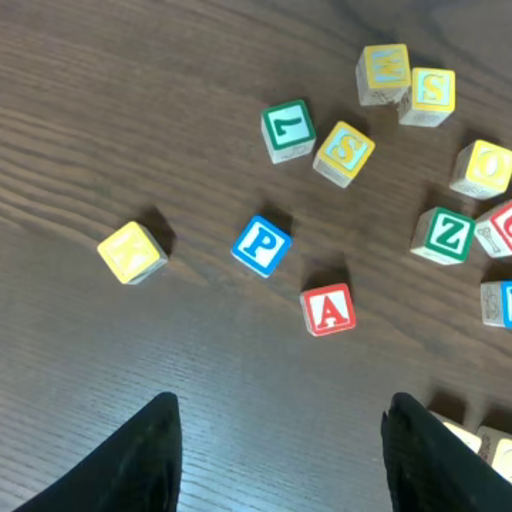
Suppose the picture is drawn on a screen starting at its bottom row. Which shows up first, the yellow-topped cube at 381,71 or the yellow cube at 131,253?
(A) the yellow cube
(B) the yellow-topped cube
(A)
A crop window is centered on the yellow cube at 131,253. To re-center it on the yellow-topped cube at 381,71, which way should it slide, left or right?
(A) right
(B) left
(A)
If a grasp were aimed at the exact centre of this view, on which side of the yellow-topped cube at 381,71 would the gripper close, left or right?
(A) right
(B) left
(B)
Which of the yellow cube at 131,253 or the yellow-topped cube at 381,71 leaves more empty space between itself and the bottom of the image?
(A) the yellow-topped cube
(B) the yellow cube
(A)
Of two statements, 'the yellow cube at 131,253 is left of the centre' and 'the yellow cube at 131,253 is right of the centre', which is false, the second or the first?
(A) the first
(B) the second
(B)
